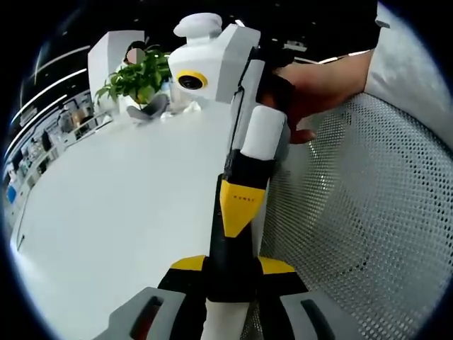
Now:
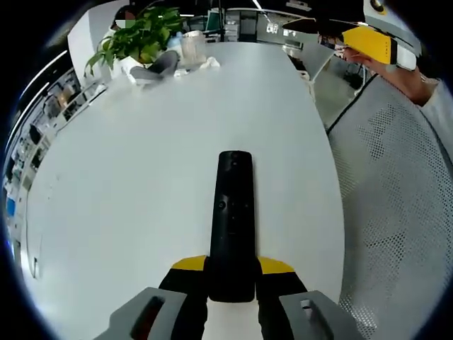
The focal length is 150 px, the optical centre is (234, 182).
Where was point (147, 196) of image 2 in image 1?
[108, 202]
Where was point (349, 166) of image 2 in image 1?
[289, 186]
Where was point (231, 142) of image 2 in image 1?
[173, 170]
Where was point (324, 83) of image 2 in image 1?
hidden
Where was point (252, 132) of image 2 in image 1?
[194, 162]
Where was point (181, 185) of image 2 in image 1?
[129, 197]
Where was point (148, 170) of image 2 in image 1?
[115, 185]
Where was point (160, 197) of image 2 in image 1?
[115, 203]
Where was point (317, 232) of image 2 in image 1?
hidden
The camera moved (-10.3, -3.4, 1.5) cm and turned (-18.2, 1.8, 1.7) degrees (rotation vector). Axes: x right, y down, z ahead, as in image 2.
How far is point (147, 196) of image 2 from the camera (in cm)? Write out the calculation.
Match in image 1: (108, 202)
Lens distortion: too large to triangulate
Depth ≈ 15.4 cm
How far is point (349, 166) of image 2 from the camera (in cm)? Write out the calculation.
Match in image 1: (289, 186)
Lens distortion: too large to triangulate
Depth ≈ 17.5 cm
